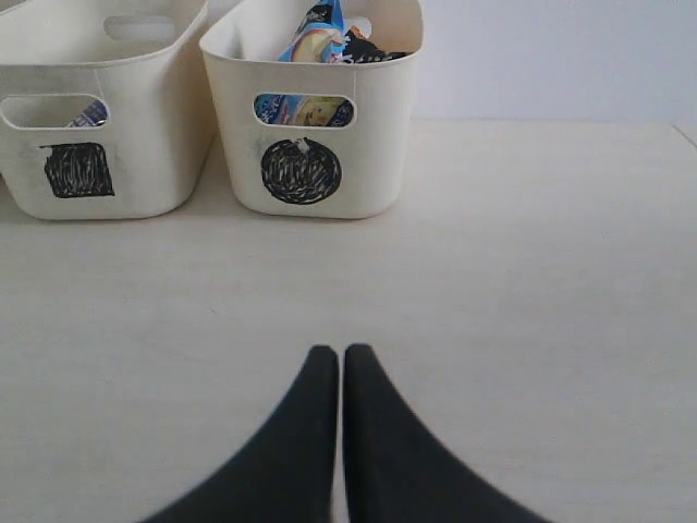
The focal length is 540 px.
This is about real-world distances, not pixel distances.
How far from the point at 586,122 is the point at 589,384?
16.53 inches

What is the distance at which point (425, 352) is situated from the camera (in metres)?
0.35

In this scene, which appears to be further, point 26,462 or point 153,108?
point 153,108

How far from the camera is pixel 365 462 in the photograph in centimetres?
7.6

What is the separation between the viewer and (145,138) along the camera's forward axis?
43.4 centimetres

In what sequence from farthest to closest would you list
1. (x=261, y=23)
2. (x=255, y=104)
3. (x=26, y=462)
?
(x=261, y=23) → (x=255, y=104) → (x=26, y=462)

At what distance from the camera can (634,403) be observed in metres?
0.32

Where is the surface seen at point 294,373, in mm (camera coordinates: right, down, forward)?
(-32, 84, 335)

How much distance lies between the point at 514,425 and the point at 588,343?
3.55 inches

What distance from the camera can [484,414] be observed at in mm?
310

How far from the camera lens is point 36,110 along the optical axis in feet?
1.40

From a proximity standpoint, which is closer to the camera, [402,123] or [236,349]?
[236,349]

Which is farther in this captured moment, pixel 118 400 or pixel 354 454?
pixel 118 400

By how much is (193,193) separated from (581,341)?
0.36 metres

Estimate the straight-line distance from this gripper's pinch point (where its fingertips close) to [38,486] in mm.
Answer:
239

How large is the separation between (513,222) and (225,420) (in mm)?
296

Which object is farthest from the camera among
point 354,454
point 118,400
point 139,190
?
point 139,190

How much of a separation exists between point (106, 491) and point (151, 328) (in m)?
0.12

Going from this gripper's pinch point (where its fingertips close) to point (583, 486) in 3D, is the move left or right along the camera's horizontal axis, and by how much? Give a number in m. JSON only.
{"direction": "right", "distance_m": 0.121}

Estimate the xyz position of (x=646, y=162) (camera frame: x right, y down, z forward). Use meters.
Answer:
(0.314, -0.079, 0.567)

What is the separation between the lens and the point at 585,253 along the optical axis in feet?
1.43

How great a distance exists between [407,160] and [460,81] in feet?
0.46

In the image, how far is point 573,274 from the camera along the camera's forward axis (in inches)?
16.36

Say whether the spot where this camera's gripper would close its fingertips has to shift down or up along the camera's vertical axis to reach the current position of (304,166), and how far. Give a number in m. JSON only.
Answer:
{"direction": "up", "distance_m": 0.092}

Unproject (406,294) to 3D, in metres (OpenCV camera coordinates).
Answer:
(0.045, 0.042, 0.395)

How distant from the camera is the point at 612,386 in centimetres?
32.7

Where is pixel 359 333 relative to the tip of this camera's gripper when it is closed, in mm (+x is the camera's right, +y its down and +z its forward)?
(10, 33, 242)
